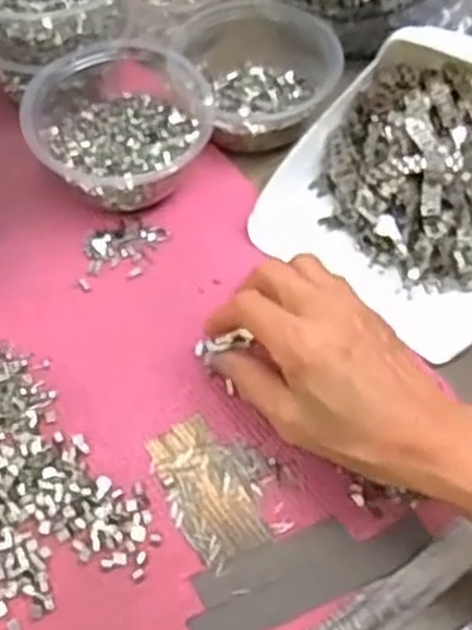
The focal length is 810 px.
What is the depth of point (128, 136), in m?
0.499
